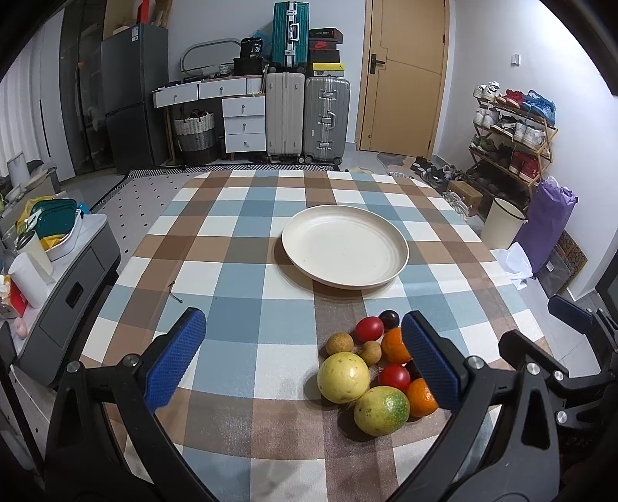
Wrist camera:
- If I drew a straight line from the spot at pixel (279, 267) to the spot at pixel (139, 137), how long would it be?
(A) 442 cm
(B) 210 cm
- (B) 210 cm
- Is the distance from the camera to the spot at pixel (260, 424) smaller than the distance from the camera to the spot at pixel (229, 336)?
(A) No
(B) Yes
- (B) Yes
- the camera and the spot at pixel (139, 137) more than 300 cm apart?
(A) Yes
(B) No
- (B) No
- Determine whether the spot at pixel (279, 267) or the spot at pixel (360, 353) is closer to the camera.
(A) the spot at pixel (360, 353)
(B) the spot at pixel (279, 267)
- (A) the spot at pixel (360, 353)
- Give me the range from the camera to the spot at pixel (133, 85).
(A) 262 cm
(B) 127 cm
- (B) 127 cm
